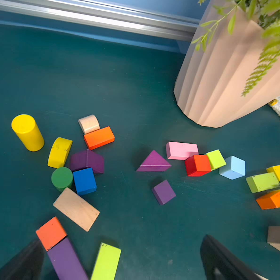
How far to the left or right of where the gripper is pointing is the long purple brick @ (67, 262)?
6.9 cm to the left
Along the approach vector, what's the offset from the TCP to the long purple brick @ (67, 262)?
6.0 cm
